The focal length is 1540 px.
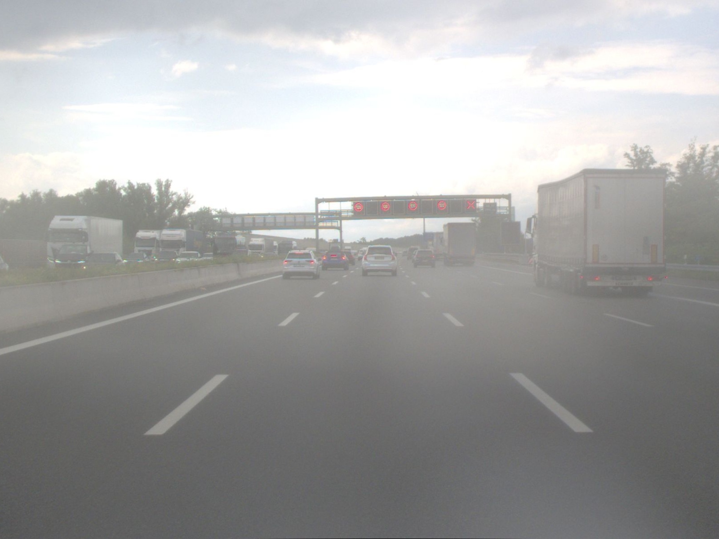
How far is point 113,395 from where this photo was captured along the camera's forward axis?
15.6 metres

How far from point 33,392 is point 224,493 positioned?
283 inches

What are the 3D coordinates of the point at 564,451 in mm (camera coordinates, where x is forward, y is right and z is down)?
(11219, 1498, 1322)

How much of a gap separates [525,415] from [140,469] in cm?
452

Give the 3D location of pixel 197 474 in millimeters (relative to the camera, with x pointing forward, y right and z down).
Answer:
(10211, -1069, 1349)

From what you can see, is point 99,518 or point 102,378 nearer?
point 99,518

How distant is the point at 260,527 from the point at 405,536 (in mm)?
836

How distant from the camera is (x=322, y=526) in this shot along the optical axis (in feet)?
27.5

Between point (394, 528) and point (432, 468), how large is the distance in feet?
7.04

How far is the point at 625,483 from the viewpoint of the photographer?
32.2 feet

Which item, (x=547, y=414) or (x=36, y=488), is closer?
(x=36, y=488)

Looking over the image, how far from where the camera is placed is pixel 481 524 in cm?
845

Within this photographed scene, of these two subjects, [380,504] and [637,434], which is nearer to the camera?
[380,504]

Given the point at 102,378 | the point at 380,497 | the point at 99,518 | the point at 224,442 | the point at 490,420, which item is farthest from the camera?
the point at 102,378

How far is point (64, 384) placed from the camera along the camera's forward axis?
17.2m

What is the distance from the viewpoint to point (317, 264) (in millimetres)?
74821

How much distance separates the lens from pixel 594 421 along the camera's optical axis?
1341 cm

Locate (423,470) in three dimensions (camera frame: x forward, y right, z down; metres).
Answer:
(10.52, 0.44, 1.37)

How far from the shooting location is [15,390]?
654 inches

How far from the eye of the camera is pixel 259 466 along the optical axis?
10.7 m

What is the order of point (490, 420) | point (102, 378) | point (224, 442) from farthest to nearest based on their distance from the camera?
point (102, 378) → point (490, 420) → point (224, 442)

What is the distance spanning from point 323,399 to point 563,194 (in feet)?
105

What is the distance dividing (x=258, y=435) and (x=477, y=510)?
12.2 ft
